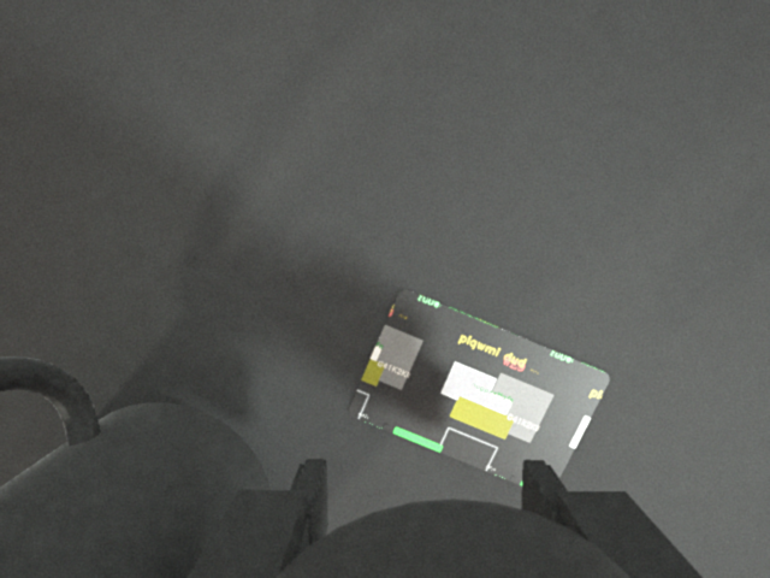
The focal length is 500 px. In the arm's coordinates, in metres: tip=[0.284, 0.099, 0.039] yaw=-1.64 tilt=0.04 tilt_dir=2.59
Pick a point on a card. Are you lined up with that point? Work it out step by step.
Card: pixel (475, 389)
Spot straight below the gripper: (419, 438)
Gap right in the image ~ 0.022 m
Gap up in the image ~ 0.021 m
Image right, in the arm's axes = (cos(yaw), sin(yaw)) = (cos(-1.64), sin(-1.64)) = (-0.069, -0.998)
Image up, in the arm's axes = (-sin(yaw), cos(yaw)) = (0.998, -0.069)
Move = gap right * image right + gap up * image up = 0.022 * (-0.069, -0.998) + 0.021 * (0.998, -0.069) = (0.019, -0.023) m
Goal = tip + move = (0.284, 0.099) + (0.019, -0.023) = (0.303, 0.076) m
Distance to move = sqrt(0.019**2 + (-0.023)**2) = 0.030 m
Lined up (within 0.02 m)? 0.030 >= 0.02, so no
